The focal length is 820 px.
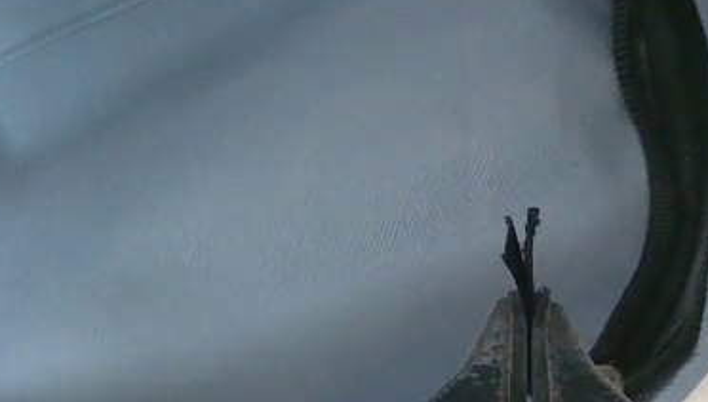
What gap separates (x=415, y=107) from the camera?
0.200 meters

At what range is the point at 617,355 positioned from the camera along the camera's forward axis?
164 mm

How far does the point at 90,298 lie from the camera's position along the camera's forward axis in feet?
0.868

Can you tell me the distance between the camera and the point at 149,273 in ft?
0.820

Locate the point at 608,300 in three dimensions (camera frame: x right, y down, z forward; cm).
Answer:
(5.7, 2.2, 17.7)

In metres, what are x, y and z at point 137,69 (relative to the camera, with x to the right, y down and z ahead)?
(-0.058, -0.036, 0.248)

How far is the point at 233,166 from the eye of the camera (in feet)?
0.756

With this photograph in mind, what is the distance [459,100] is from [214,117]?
0.073 metres

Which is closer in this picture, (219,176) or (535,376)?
(535,376)

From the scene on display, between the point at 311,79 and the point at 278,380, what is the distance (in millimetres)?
82

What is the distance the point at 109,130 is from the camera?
0.257 m

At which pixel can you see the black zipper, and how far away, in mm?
(670, 107), 170 mm

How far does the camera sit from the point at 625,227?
0.580 feet

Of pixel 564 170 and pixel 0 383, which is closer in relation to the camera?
pixel 564 170

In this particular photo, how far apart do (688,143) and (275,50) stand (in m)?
0.108

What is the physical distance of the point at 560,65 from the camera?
0.598 ft

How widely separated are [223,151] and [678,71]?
0.399ft

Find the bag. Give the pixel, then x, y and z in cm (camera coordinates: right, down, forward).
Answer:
(259,145), at (-2.3, -1.4, 22.5)

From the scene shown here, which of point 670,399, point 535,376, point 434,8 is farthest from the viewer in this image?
point 670,399
